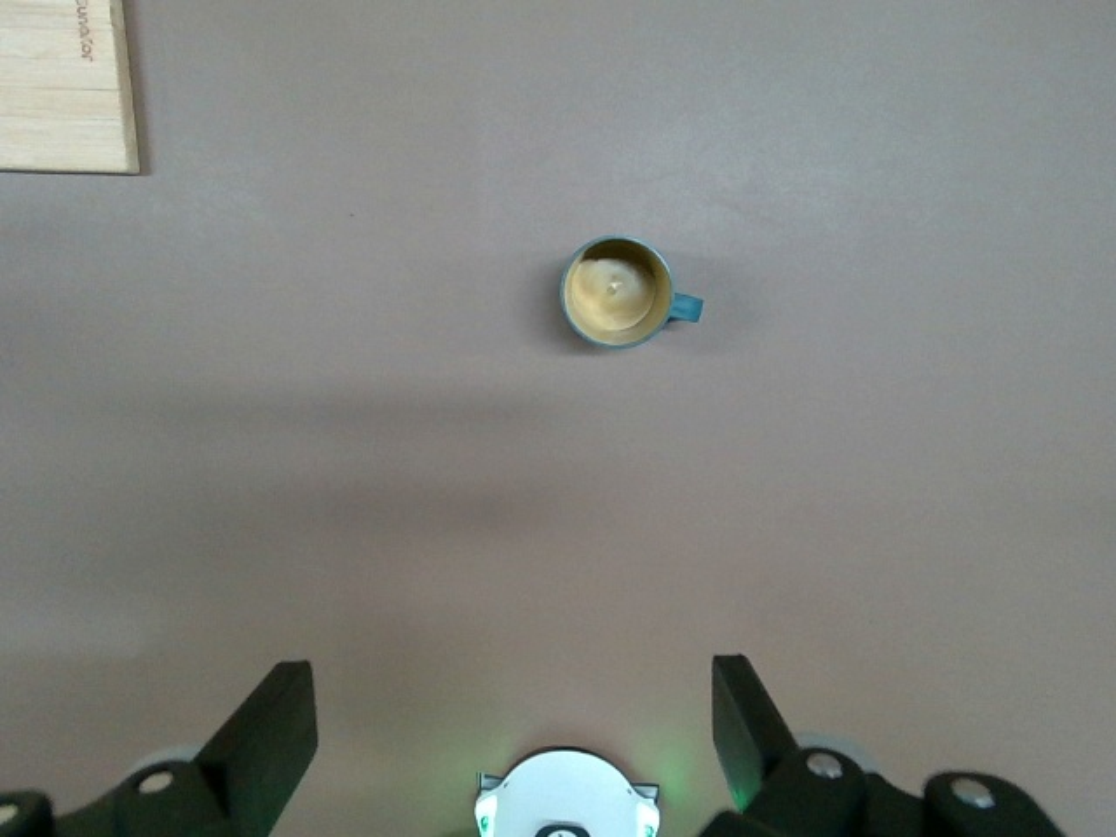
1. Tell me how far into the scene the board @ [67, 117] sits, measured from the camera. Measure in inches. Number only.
22.6
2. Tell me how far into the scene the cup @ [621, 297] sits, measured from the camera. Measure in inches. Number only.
23.4
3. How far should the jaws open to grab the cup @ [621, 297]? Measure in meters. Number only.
0.097
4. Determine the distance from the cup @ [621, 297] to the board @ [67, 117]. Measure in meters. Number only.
0.500
